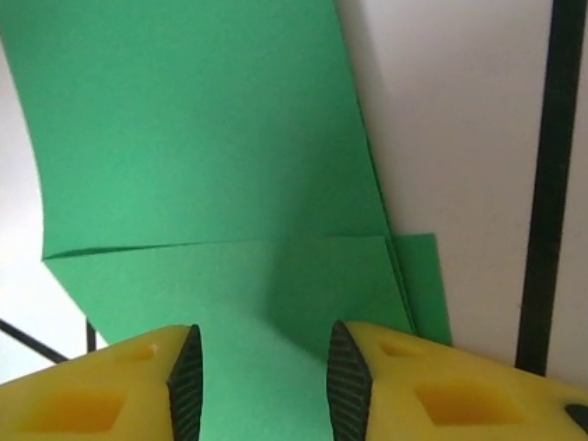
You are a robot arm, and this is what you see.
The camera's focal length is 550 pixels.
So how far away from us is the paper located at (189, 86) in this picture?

The paper located at (189, 86) sits about 0.108 meters away.

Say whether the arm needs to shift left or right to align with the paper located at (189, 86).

From what I can see, left.

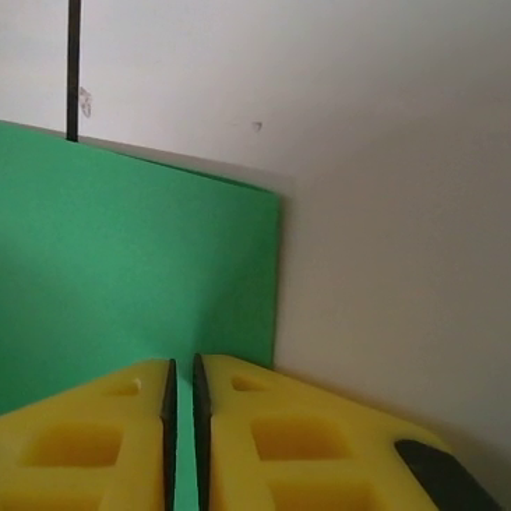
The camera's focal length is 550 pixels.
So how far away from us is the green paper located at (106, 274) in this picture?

The green paper located at (106, 274) sits about 0.111 meters away.

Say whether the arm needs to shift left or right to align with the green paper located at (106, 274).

From what I can see, left.

